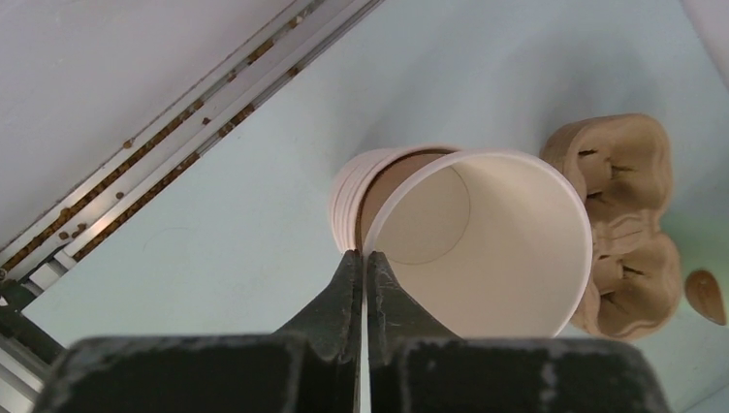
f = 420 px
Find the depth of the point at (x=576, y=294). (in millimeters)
That's 160 mm.

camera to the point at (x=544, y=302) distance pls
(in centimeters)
About 17.0 cm from the camera.

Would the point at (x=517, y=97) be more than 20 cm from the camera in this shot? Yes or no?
yes

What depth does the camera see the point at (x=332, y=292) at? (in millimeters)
About 103 mm.

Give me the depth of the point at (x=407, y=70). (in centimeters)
It's about 40.4 cm away.

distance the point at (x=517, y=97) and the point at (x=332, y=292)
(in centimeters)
Estimated: 38.7 cm.

